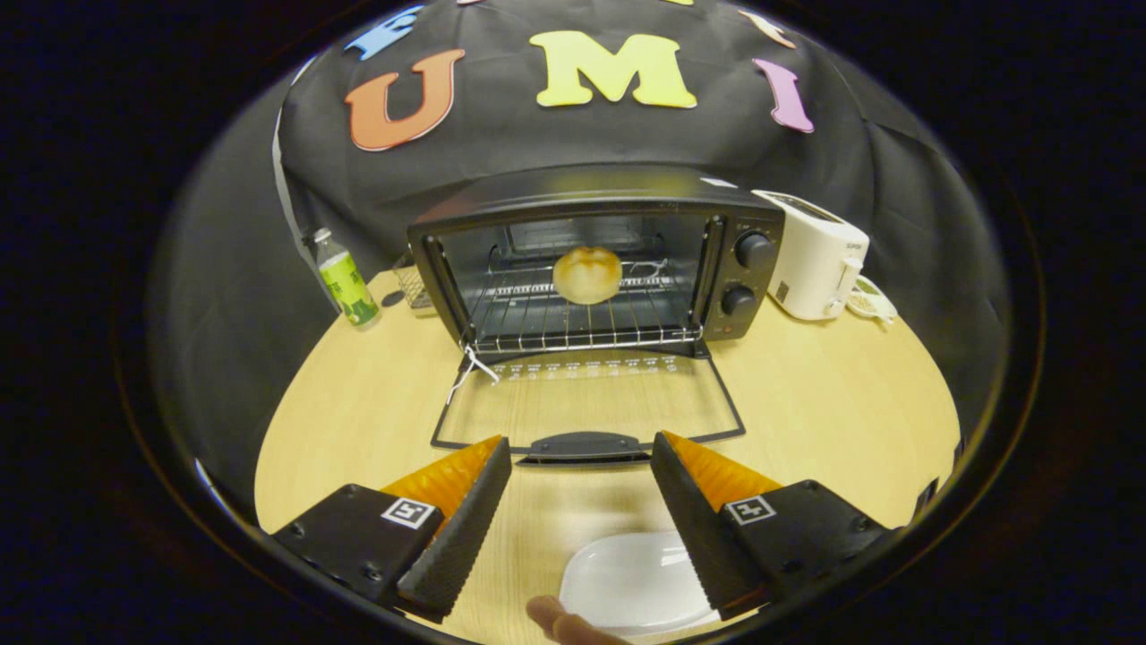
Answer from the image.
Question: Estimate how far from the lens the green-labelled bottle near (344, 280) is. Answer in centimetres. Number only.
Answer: 33.6

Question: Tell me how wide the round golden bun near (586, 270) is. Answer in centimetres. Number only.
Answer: 6.3

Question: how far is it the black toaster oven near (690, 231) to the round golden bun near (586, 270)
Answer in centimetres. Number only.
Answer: 11.5

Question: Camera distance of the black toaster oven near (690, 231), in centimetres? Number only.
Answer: 26.0

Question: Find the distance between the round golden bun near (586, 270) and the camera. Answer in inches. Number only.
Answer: 10.1

